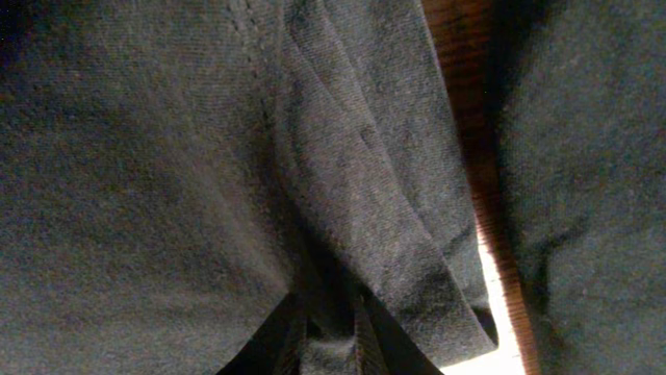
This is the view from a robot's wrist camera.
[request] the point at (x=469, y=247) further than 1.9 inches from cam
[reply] Yes.
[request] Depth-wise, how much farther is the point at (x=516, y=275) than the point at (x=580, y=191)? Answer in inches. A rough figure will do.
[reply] 1
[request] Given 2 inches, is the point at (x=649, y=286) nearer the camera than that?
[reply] No.
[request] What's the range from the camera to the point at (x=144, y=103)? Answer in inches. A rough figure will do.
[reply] 3
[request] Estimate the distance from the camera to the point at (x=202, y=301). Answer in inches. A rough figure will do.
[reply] 4
